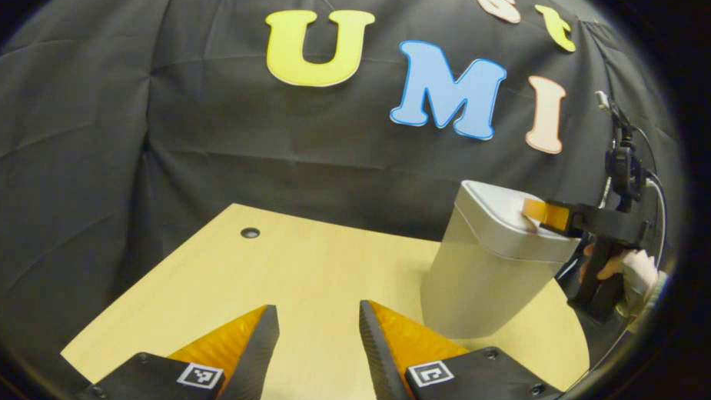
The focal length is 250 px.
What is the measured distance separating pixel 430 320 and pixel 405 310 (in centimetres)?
8.0

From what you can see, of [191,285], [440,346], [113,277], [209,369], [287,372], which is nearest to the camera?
[209,369]

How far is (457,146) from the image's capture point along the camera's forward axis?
30.26 inches

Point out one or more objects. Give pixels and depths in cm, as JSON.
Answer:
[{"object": "white desktop bin", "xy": [486, 267], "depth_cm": 34.8}, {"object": "wooden table", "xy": [295, 278], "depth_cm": 58.1}]

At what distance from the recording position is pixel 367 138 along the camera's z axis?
30.33 inches

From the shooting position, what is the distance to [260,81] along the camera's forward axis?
678 mm

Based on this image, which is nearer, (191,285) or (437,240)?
(191,285)

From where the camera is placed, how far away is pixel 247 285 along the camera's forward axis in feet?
1.714

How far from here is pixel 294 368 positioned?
35.1 centimetres

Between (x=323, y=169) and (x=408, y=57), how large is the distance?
0.516 m

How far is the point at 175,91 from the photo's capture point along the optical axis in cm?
65.5

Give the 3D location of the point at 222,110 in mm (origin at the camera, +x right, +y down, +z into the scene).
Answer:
(-446, -359, 708)

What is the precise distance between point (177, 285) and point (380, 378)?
0.585m

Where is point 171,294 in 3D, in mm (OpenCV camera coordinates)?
(-416, 254, 412)

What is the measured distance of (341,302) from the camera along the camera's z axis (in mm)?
535

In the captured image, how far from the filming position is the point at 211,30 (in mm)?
571

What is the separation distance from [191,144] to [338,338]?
0.870 metres

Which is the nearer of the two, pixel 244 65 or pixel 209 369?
pixel 209 369
